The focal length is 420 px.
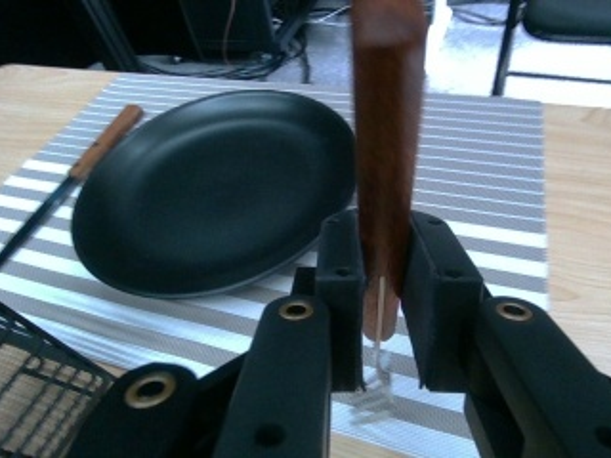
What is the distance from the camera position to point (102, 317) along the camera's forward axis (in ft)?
0.923

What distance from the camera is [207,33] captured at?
154.5 cm

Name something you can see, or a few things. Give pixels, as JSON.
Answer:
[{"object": "fork", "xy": [386, 144]}]

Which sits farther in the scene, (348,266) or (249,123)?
(249,123)

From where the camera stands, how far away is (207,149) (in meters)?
0.355

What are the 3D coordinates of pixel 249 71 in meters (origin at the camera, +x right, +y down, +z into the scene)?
(-0.211, -0.603, 1.610)

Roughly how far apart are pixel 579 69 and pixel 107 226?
1.486 m

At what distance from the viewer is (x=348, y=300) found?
2.98 inches

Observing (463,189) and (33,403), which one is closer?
(33,403)

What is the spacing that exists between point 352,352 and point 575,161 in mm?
294

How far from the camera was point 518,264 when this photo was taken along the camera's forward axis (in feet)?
0.810

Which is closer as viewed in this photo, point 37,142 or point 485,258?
point 485,258

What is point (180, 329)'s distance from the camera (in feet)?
0.866

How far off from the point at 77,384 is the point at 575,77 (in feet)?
4.443

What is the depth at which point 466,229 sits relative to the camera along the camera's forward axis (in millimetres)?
270

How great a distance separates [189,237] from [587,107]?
13.11 inches

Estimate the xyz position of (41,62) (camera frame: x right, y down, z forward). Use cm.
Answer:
(-79.5, -50.5, 131.5)

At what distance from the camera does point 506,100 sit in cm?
34.7
